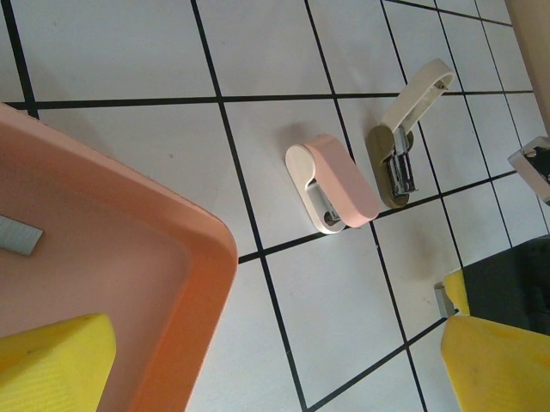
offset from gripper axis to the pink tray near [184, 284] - left 4.9 centimeters; down 4.4 centimeters
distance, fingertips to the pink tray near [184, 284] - 9.9 centimeters
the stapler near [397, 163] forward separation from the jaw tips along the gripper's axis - 18.5 centimeters
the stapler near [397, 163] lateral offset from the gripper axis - right 9.5 centimeters
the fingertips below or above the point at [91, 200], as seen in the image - below
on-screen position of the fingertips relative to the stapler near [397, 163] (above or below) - below
